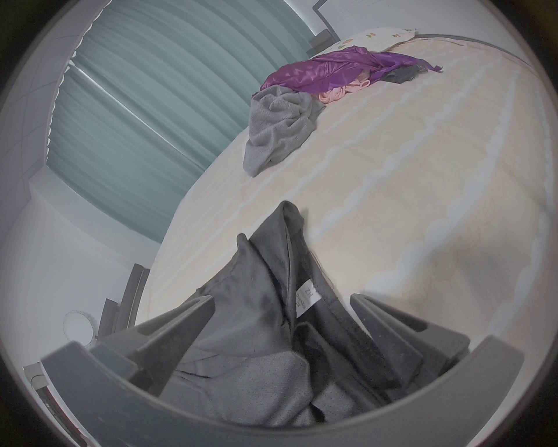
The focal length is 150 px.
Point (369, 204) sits 123 mm from the camera.
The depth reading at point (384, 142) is 139 mm.
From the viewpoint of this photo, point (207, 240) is 323 mm away.
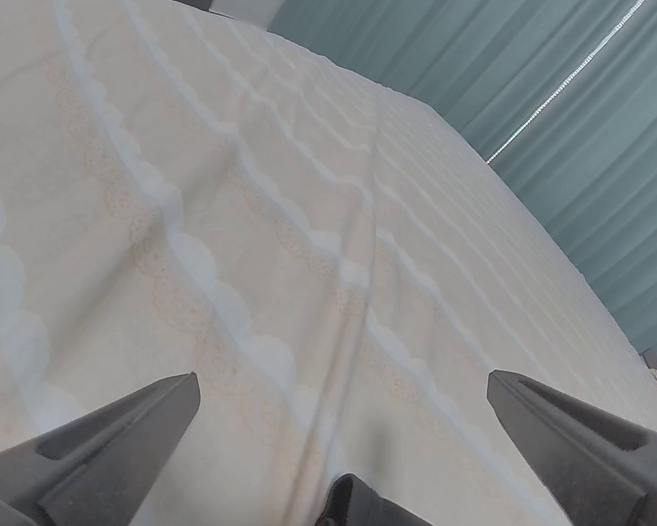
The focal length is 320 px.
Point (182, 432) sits 89 mm from the camera.
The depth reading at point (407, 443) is 145 mm.
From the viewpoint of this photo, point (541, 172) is 1194 mm away.
